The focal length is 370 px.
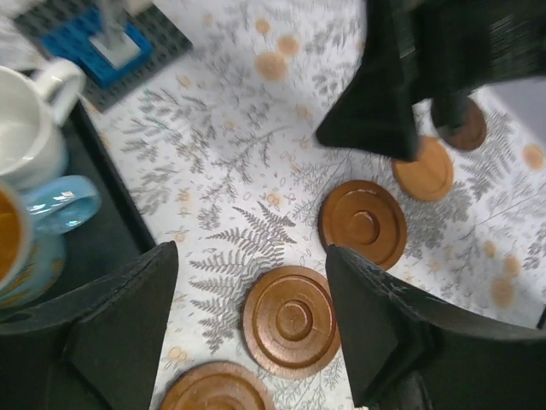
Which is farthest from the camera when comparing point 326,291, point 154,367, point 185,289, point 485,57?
point 326,291

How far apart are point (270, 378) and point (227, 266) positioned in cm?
11.8

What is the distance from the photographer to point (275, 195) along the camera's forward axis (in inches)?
15.92

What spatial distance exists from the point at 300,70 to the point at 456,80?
28.3cm

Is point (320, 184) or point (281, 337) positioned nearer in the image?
point (281, 337)

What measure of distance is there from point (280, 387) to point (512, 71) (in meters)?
0.320

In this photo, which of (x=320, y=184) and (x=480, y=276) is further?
(x=480, y=276)

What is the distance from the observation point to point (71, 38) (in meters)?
0.342

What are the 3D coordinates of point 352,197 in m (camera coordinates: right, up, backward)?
(0.091, 0.008, -0.424)

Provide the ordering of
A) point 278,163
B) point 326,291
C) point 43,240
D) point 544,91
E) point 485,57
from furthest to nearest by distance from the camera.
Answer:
point 544,91
point 278,163
point 326,291
point 43,240
point 485,57

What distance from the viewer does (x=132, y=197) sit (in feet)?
1.163

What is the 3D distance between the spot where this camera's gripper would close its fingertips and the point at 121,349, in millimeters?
71

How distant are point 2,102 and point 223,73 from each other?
221 mm

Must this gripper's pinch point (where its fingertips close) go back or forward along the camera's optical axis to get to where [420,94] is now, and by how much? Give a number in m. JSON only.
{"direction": "forward", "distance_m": 0.071}

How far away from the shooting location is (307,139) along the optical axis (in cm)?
43.4

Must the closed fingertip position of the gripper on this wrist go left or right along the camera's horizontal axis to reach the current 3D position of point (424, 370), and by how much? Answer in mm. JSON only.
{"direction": "right", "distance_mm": 39}

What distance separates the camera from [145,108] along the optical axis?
0.379 meters

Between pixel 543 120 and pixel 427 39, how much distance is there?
0.521 meters

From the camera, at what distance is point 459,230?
47.6 cm

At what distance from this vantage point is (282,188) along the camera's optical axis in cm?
40.9

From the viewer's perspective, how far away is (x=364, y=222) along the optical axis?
1.397ft

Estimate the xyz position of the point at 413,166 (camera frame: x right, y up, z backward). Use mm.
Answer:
(175, 47, -468)

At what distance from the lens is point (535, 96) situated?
56.6 centimetres

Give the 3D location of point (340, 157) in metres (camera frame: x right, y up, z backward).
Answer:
(0.080, 0.056, -0.444)

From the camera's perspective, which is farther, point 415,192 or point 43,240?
point 415,192

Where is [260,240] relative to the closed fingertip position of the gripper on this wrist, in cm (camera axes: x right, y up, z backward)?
(-0.5, -1.7, -23.8)
